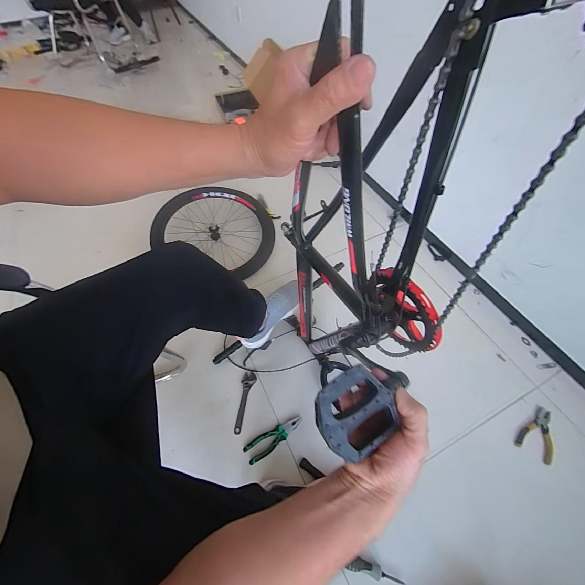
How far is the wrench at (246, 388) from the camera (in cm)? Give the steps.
Opposite edges: (253, 371), (234, 433)
Physical span across the line of sight ~ 21.2 cm
Span in the image = sqrt((253 - 234)**2 + (433 - 371)**2) = 65 px
Focal length ~ 270 px
Distance = focal length * physical span / span in the image = 270 * 21.2 / 65 = 88.1 cm
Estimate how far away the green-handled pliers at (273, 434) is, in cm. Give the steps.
Opposite edges: (244, 452), (300, 416)
Physical span across the line of sight ~ 20.0 cm
Span in the image = sqrt((300 - 244)**2 + (452 - 416)**2) = 67 px
Distance = focal length * physical span / span in the image = 270 * 20.0 / 67 = 80.6 cm
